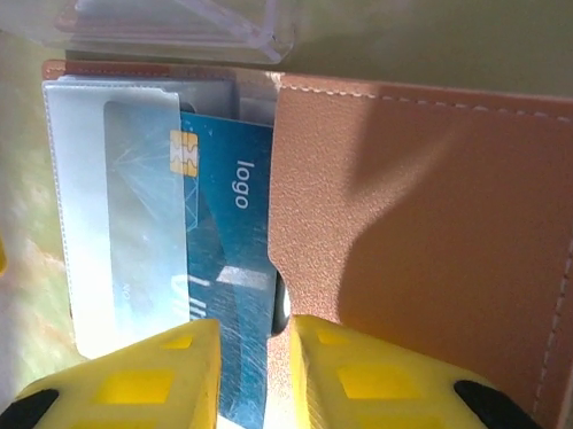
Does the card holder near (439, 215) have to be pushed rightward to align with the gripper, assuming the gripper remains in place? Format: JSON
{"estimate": false}
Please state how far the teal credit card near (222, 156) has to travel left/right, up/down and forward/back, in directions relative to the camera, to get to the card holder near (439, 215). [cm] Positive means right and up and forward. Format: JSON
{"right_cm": 3.8, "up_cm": -1.0, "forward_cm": -2.8}
